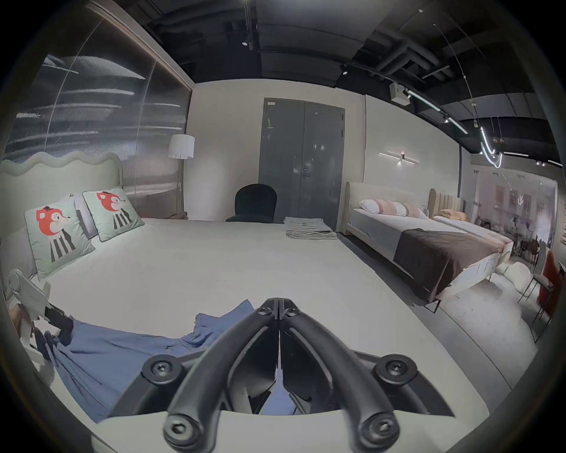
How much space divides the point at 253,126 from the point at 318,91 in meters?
1.344

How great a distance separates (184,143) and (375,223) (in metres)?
2.651

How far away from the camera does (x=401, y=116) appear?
2429 millimetres

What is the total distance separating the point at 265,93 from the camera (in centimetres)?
225.0

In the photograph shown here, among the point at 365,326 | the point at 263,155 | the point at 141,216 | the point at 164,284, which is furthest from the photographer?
the point at 263,155

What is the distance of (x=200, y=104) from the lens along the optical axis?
2.193 meters

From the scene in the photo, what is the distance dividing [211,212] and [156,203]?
0.972 metres

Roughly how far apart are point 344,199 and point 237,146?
80.80 inches

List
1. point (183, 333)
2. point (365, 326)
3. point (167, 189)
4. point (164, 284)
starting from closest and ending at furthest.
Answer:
1. point (183, 333)
2. point (365, 326)
3. point (164, 284)
4. point (167, 189)

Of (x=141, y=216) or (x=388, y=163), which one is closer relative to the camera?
(x=141, y=216)

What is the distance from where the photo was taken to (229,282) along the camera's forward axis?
0.502m

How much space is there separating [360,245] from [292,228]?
5.541 ft

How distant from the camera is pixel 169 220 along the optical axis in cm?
116.2

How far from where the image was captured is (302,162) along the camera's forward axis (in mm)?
2640

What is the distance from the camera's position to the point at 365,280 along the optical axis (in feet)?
1.797

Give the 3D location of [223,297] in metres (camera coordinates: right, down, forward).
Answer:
(-0.167, 0.196, 0.427)

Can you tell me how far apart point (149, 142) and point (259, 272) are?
222.9 cm

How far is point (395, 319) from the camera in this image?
0.349 metres

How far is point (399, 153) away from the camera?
8.654 ft

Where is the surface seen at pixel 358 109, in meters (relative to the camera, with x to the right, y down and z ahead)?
(1.392, -2.195, 2.408)

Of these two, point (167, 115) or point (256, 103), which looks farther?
point (256, 103)

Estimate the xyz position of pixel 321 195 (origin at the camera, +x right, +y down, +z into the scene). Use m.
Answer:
(0.664, -0.560, 2.815)

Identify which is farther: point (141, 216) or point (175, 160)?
point (175, 160)
